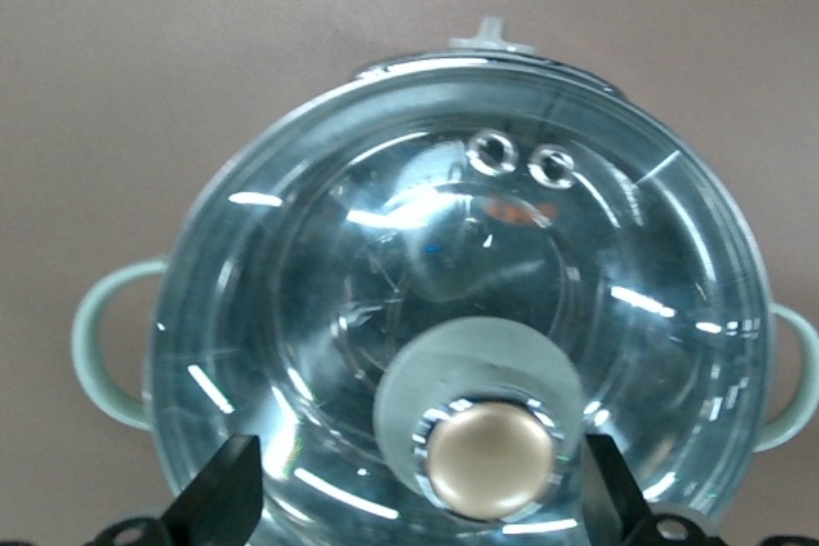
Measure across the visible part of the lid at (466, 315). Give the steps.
True span ≈ 22.7 cm
Edges: (156, 319), (766, 312)
Span in pixels = √((766 - 156)² + (319 - 312)²) = 610 px
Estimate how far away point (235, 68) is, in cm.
33.1
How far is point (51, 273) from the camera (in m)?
0.34
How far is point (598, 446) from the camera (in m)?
0.14
